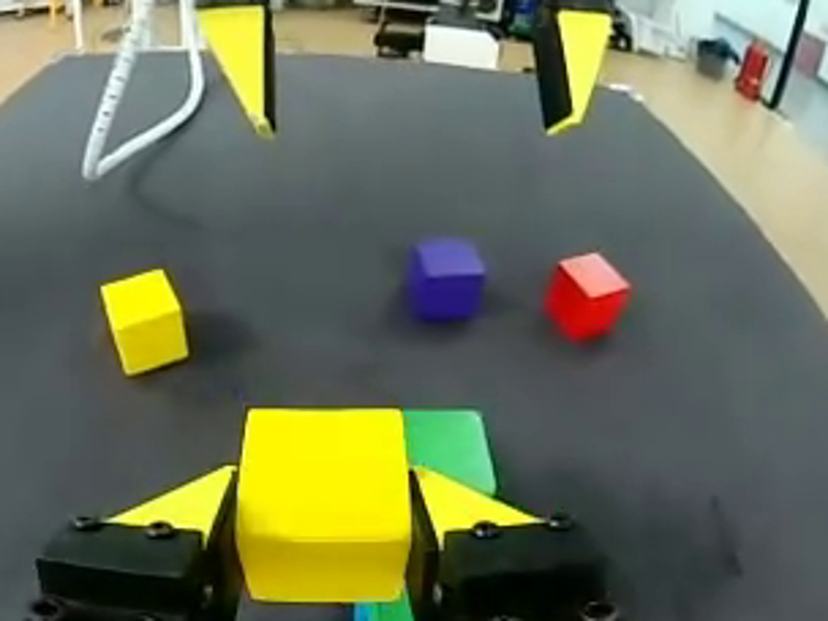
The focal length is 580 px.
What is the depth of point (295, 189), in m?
0.37
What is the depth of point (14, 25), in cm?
348.9
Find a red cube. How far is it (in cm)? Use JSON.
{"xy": [589, 292], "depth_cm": 26.5}
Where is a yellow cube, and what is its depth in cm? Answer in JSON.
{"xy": [322, 491], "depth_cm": 9.0}
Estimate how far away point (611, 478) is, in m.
0.21
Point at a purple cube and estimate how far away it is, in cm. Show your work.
Position in the image: (445, 273)
Opposite edges: (446, 241), (446, 320)
Span in pixels = 320 - 241 = 79 px
Actual span: about 3.9 cm
Depth = focal length * actual span / span in pixels = 580 * 3.9 / 79 = 28.6 cm
